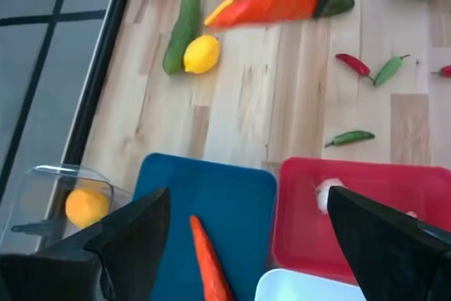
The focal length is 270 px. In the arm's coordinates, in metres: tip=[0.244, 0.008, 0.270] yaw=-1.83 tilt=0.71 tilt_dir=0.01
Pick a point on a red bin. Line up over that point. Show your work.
Red bin: pixel (423, 201)
Where the gripper would land: (275, 229)
Error right in the image ≈ 0.180 m
Error up in the image ≈ 0.034 m
Image right, in the arm's axes = (cos(yaw), sin(yaw)) = (cos(-1.83), sin(-1.83)) = (-0.256, -0.967)
Image up, in the arm's axes = (-sin(yaw), cos(yaw)) = (0.967, -0.256)
Move = error right · image right + error up · image up = 0.180 · (-0.256, -0.967) + 0.034 · (0.967, -0.256) = (-0.013, -0.183) m
Target = tip + move = (0.244, 0.008) + (-0.013, -0.183) = (0.231, -0.175) m
Length of the move = √((-0.013)² + (-0.183)²) = 0.183 m
Lined up before the move (within 0.02 m)? 0.183 ≥ 0.02, so no
